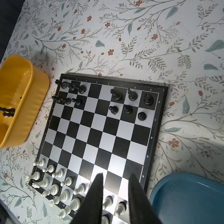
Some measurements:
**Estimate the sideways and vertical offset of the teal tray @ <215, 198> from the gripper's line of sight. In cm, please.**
Right 15.1 cm / down 11.0 cm.

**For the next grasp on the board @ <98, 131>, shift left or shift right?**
Left.

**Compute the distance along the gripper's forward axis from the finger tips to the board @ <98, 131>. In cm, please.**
16.0 cm.

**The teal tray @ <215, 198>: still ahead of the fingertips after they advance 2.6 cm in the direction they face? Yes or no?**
Yes.

